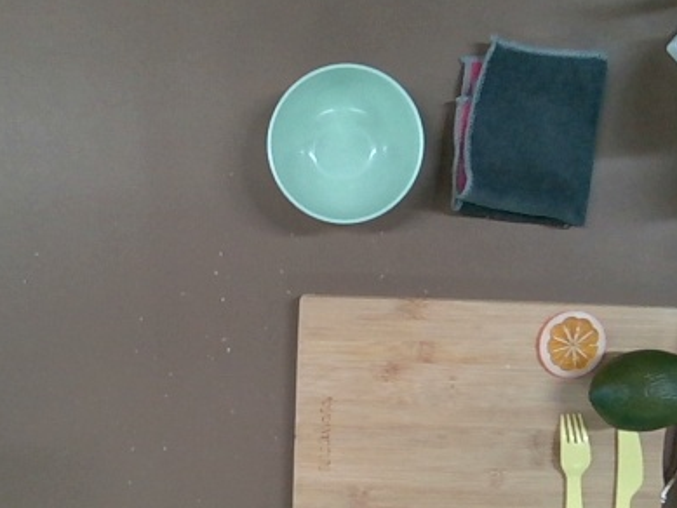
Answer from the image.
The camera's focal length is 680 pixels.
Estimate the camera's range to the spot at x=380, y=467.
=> Approx. 0.586 meters.
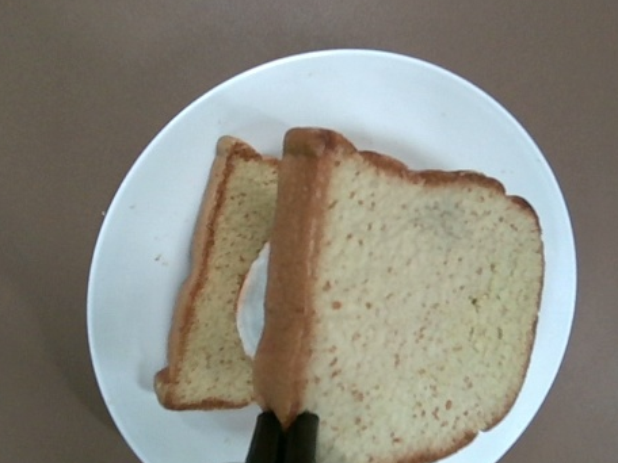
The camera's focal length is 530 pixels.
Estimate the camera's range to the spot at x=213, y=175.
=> Approx. 0.215 meters.
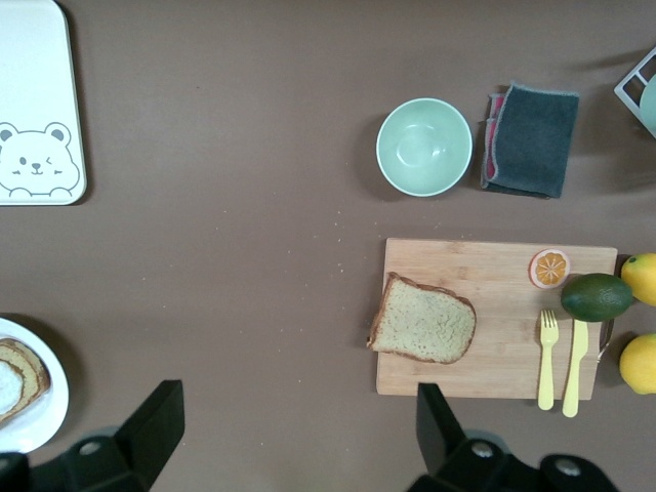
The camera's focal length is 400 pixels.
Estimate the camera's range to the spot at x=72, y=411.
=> Approx. 0.620 meters.
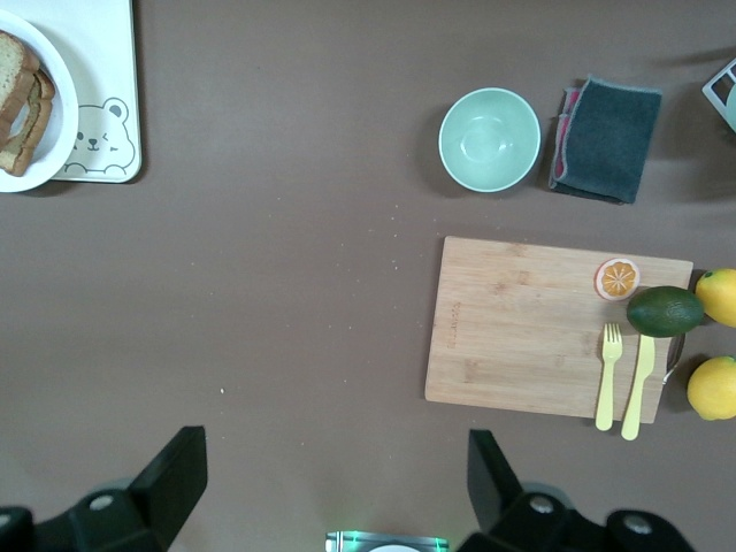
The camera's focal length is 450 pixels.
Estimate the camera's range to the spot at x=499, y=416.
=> Approx. 0.656 meters.
